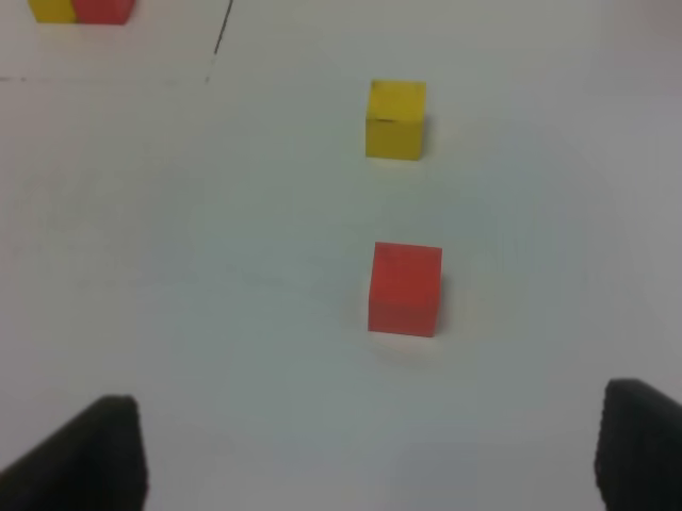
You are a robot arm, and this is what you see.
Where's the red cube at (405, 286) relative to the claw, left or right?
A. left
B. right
B. right
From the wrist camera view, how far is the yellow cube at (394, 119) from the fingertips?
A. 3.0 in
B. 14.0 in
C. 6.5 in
B. 14.0 in
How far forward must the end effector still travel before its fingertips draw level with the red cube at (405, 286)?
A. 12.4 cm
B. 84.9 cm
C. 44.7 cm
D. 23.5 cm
D. 23.5 cm
